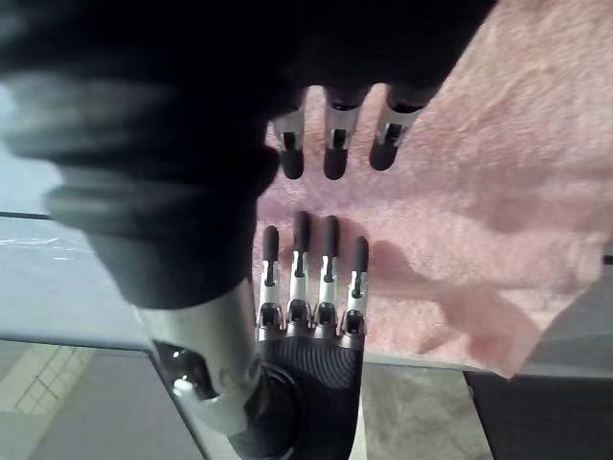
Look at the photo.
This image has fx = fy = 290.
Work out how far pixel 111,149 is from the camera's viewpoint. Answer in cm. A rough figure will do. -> Maybe 7cm.
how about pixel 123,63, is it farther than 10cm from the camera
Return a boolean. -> False
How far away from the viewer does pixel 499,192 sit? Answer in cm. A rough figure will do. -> About 23cm from the camera.
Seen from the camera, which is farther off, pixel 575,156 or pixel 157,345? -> Pixel 575,156 is farther.
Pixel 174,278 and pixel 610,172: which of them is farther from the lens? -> Pixel 610,172 is farther.
